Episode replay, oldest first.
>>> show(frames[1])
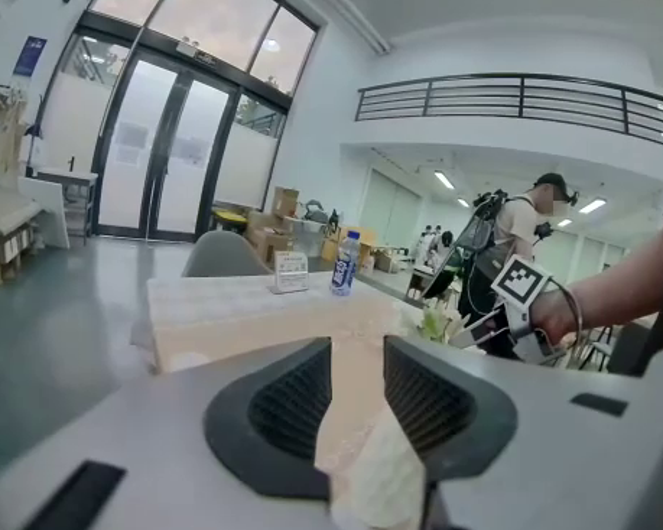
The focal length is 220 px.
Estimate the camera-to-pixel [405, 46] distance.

3.0 m or so.

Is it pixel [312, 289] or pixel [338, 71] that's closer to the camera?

Pixel [312, 289] is closer to the camera.

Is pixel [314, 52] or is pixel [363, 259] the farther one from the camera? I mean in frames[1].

Pixel [363, 259], it's more distant.

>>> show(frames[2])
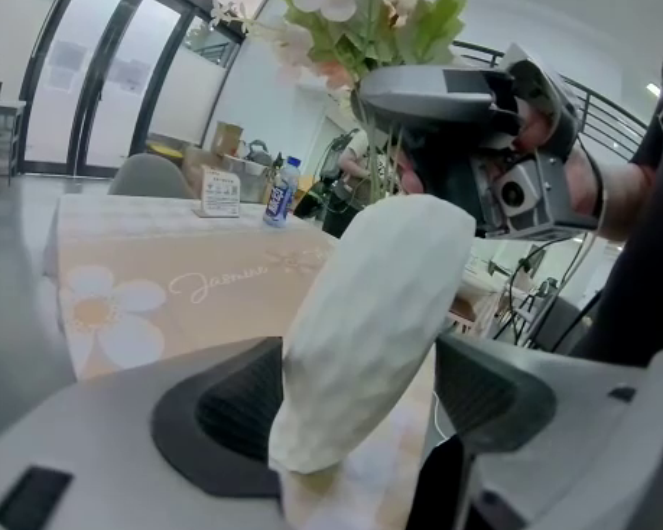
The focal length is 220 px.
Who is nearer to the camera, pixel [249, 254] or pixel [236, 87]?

The closer one is pixel [249, 254].

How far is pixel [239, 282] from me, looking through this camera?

0.3 m.

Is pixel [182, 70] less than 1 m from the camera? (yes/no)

no

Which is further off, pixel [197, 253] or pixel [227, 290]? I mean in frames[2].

Looks like pixel [197, 253].

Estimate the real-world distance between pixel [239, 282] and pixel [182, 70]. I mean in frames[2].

The distance is about 3.7 m.

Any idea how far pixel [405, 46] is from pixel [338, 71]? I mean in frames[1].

About 1.6 m, straight-line.

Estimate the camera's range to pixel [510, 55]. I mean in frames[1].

Estimated at 1.7 m.

